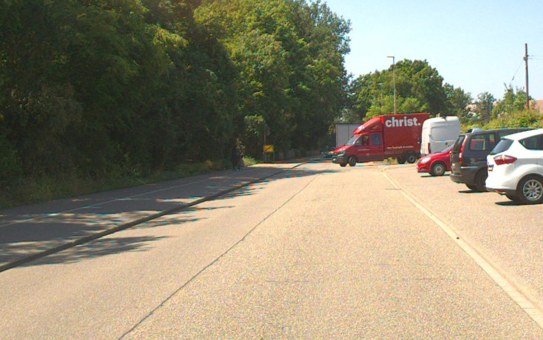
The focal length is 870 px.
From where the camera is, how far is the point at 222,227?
56.3ft

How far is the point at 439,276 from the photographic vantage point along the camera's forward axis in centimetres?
977

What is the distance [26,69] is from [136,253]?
14640 millimetres

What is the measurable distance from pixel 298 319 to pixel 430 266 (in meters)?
3.39

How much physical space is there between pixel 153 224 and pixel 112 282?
8.99 meters

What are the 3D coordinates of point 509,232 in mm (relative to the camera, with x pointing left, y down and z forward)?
(-3730, 942, 13488)

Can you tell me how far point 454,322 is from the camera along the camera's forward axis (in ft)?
23.8

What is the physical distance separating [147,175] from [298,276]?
31.6 metres

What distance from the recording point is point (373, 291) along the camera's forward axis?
8.92 m

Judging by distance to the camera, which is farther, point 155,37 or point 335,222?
point 155,37

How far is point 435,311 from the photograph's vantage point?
25.7ft

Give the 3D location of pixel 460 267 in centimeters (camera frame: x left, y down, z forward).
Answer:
(-228, 112, 1043)

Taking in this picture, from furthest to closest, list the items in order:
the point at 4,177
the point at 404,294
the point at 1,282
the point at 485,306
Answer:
the point at 4,177 → the point at 1,282 → the point at 404,294 → the point at 485,306

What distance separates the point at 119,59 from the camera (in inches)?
1321

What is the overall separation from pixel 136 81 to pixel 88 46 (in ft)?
18.6

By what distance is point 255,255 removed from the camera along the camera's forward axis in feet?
39.4

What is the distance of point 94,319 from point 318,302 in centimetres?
206

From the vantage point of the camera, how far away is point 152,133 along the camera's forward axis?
46991 mm

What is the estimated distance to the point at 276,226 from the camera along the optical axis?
16.4 m

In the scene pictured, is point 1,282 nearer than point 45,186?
Yes

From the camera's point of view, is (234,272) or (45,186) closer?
(234,272)

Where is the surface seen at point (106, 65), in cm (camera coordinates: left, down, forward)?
(690, -419, 3741)

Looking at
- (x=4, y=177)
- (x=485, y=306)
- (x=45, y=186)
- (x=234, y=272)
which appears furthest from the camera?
(x=45, y=186)
